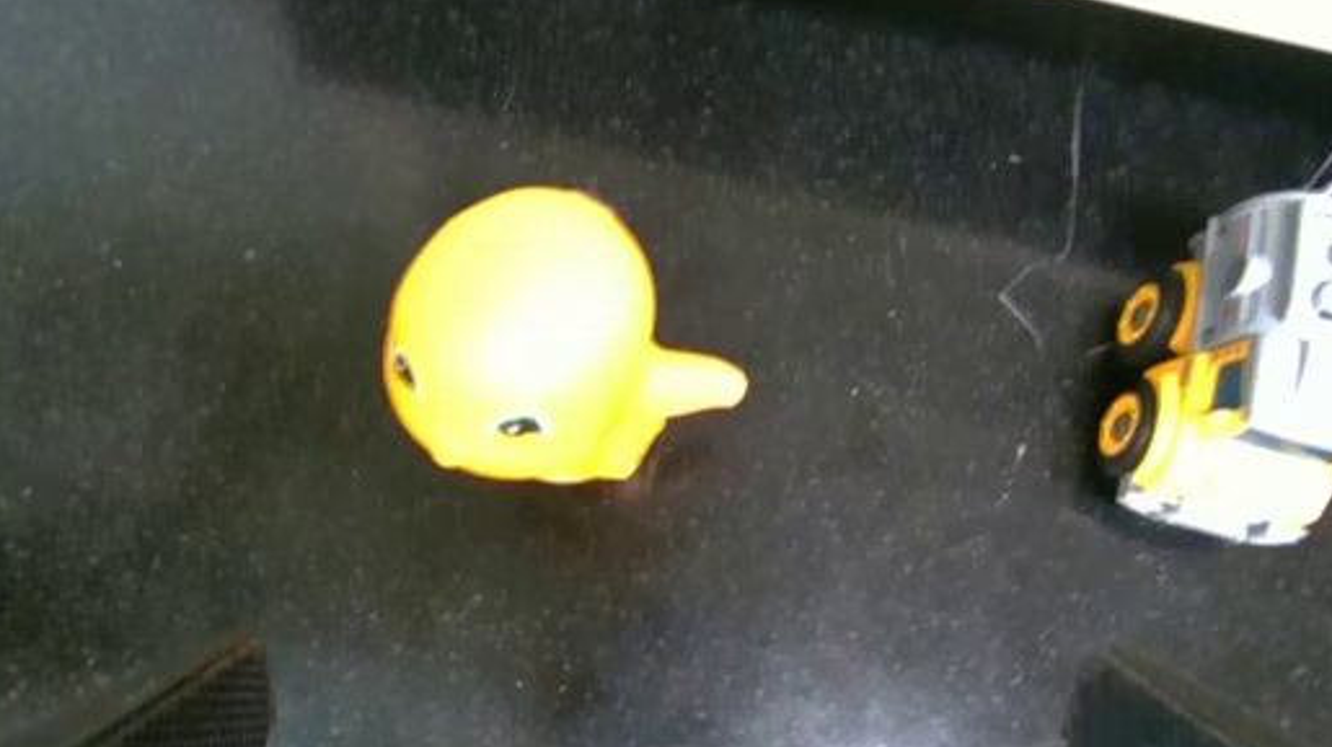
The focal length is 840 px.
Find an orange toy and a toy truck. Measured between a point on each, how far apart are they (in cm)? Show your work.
Orange toy: pixel (539, 345), depth ≈ 18.1 cm
Toy truck: pixel (1260, 357), depth ≈ 24.4 cm
Difference in the image plane ≈ 20.6 cm
Depth difference = 24.4 − 18.1 = 6.3 cm
Total distance = √(difference in the image plane² + depth difference²) = √(20.6² + 6.3²) = 21.5 cm
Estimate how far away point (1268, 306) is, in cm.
24.9
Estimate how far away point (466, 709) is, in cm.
28.7
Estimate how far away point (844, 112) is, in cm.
34.4
